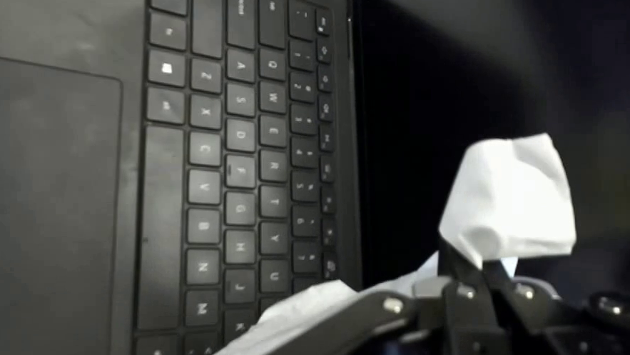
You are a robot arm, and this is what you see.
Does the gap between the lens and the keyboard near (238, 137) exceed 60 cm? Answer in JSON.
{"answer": false}
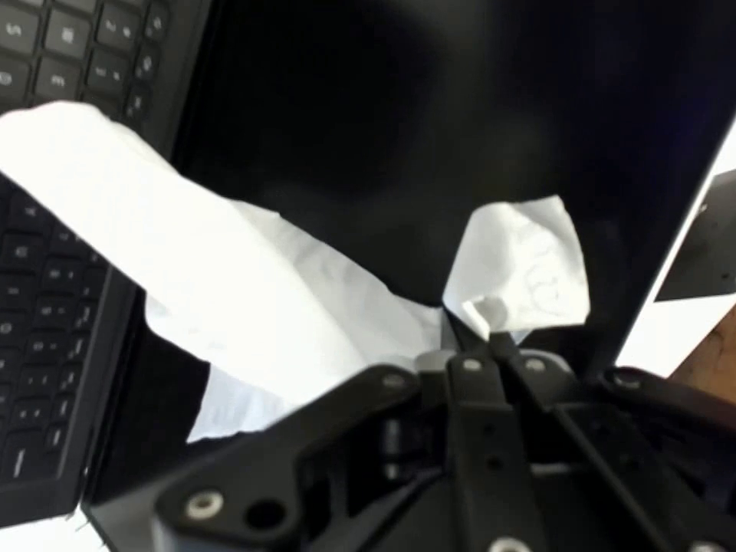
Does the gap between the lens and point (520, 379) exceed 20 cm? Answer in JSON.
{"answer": false}
